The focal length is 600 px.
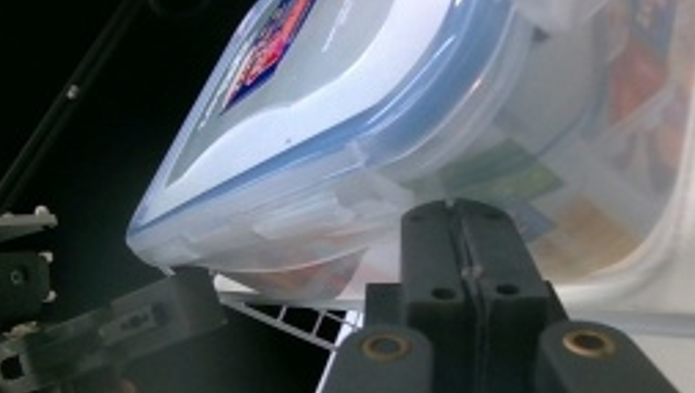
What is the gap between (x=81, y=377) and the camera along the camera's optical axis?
24.8 centimetres

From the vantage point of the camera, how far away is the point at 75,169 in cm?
125.5

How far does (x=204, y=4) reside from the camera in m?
1.482

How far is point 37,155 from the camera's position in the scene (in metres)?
1.220

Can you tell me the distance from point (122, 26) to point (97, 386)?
1.252 m

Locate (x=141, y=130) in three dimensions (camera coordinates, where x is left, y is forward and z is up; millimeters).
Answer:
(444, 1344, 143)

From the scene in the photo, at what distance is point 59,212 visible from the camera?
4.014 feet

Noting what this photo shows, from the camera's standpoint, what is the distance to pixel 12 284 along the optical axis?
0.920ft

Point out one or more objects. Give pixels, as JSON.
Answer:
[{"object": "container", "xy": [435, 92]}]

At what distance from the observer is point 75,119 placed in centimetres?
127.4

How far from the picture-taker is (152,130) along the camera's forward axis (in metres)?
1.357

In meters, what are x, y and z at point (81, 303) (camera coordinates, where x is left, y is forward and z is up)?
(0.516, 1.202, -0.210)
